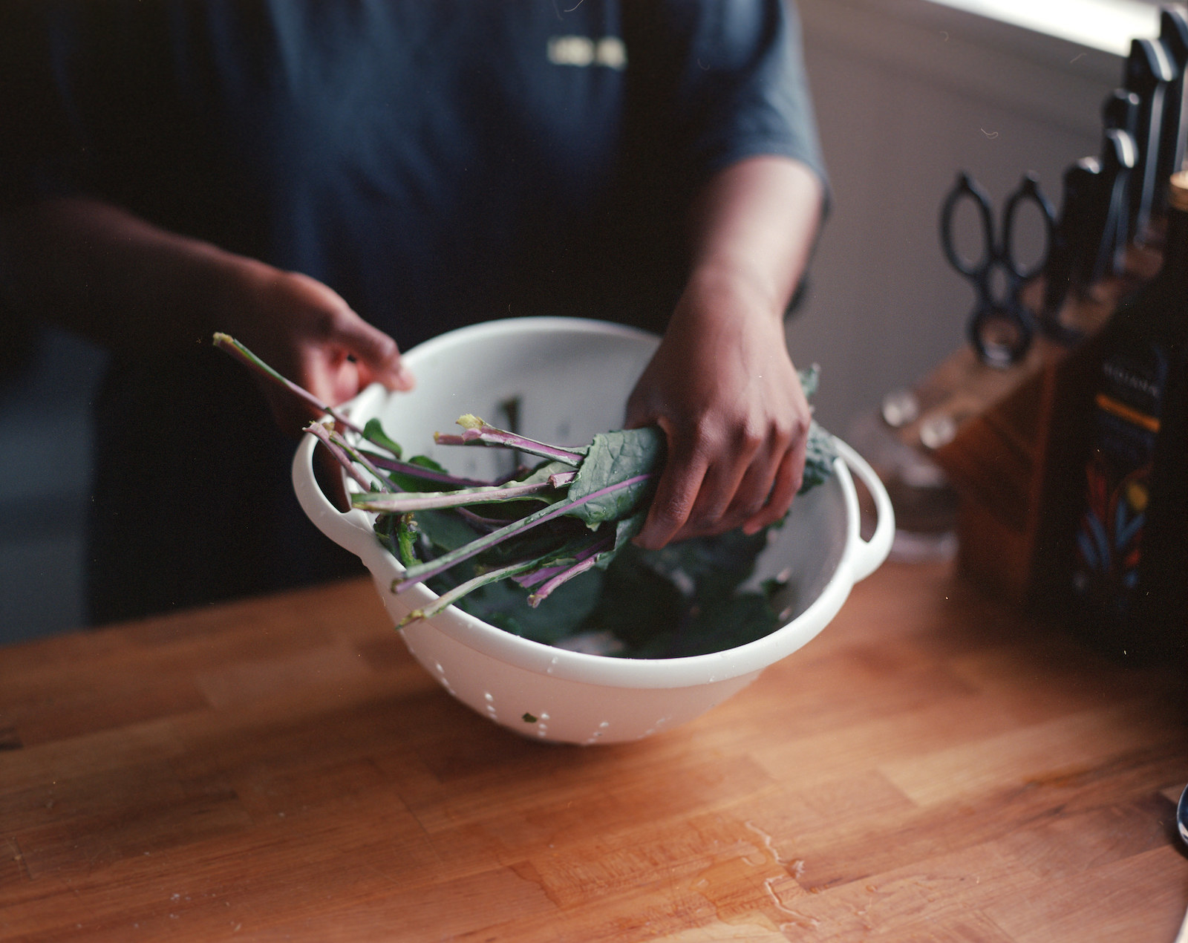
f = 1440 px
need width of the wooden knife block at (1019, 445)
approximately 10.1 centimeters

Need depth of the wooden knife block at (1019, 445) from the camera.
approximately 86.6 centimeters

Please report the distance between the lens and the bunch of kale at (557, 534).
approximately 67.3 centimeters

